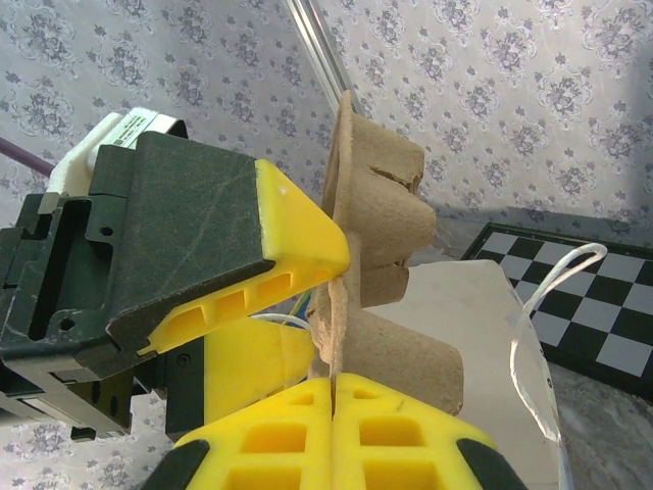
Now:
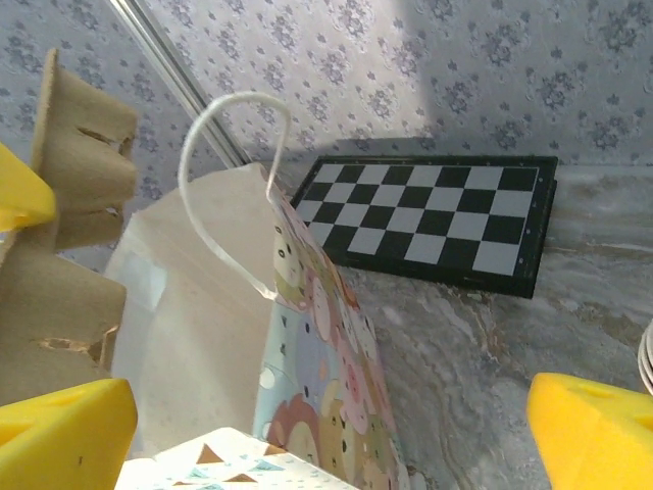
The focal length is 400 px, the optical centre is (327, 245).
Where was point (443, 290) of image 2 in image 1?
[640, 406]
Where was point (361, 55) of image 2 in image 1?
[563, 132]
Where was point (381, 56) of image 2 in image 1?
[587, 136]
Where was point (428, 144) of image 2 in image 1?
[620, 228]
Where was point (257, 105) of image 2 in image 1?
[427, 162]
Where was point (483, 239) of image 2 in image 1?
out of view
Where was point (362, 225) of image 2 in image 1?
[541, 309]
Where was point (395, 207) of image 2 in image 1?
[583, 297]
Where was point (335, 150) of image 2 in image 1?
[502, 216]
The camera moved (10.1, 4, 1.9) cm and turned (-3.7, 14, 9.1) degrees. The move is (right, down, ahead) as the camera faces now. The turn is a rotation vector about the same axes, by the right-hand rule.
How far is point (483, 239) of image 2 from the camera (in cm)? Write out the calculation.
Match in image 1: out of view, so can't triangulate
Depth by eye ≈ 45.0 cm
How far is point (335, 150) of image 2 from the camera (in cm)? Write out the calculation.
Match in image 1: (502, 216)
Lens distortion: small
With the camera's turn undone = (502, 216) rotated by (3.7, -14, -9.1) degrees = (388, 175)
Disparity in x = 388 - 335 = 53 px
Pixels from centre = 388 - 327 = 61 px
Depth = (focal length * move right - pixels from centre * move ahead) / disparity = (400 * 10.1 - 61 * 1.9) / 53 = (4040 - 115.9) / 53 = 3924.1 / 53 = 74.0 cm
